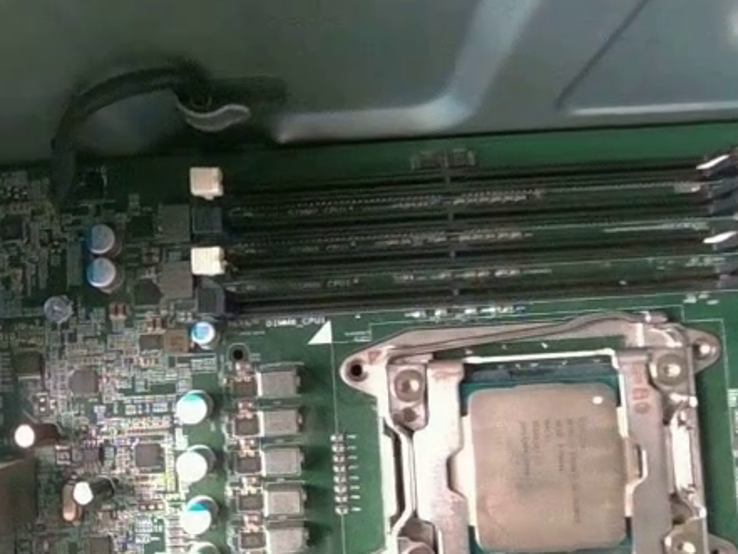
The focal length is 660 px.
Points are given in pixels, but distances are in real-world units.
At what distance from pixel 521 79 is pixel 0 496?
0.16m

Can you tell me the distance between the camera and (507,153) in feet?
0.62

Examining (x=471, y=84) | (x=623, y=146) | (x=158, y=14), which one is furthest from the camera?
(x=623, y=146)

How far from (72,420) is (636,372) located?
152mm

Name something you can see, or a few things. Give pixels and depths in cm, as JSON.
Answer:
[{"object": "silvery cpu cover", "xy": [419, 414], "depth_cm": 17.5}]

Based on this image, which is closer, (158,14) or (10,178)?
(158,14)

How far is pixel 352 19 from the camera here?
136mm

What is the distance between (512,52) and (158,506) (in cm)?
14.3

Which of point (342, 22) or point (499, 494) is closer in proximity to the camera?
point (342, 22)

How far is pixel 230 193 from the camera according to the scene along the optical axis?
180 mm

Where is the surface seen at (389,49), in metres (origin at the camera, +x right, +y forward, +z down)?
(0.004, 0.149, -0.049)

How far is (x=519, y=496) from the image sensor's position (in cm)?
16.9

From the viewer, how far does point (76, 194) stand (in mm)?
182

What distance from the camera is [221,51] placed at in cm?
14.3

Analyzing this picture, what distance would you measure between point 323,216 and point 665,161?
0.09 m

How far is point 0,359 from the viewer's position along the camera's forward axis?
0.573 ft

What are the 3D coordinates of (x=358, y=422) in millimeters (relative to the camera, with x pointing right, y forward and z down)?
(-3, 177, 40)

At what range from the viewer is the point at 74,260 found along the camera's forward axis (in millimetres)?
180
